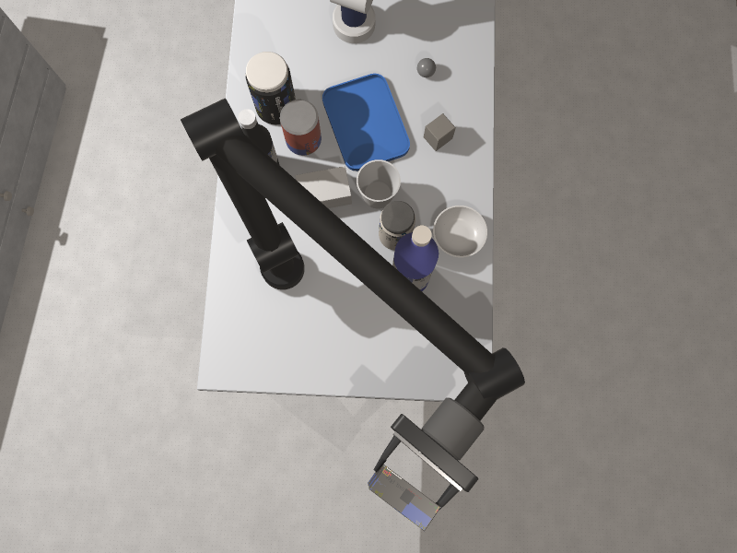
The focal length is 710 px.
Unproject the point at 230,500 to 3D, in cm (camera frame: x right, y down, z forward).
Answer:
(-38.0, 61.7, 196.5)

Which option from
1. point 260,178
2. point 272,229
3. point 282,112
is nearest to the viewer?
point 260,178

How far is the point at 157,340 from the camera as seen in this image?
6.760 feet

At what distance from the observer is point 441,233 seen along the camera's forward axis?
4.654 feet

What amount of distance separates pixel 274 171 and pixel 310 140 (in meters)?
0.406

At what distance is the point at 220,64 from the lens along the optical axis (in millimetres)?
2255

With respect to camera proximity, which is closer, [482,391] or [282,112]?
[482,391]

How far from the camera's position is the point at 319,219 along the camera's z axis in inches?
40.15

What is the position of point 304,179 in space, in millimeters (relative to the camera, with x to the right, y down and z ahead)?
(-125, -190, 1395)

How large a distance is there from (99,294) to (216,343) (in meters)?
0.873

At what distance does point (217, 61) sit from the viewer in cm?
225.7

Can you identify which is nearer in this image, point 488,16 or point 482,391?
point 482,391

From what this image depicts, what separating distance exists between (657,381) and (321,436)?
975mm

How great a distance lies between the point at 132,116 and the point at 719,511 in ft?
6.791

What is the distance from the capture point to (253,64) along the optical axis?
133.7 cm

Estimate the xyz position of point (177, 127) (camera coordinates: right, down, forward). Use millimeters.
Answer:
(-593, -461, 2206)

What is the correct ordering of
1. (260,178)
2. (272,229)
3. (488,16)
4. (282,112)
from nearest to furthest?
(260,178) → (272,229) → (282,112) → (488,16)

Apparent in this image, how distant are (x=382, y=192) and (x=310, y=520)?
3.288 ft

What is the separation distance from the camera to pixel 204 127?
0.982m

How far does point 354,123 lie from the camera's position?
147.4 centimetres

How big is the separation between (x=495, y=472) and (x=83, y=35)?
1.848 m

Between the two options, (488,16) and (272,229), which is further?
(488,16)

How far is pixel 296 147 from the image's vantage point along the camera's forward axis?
4.648 feet
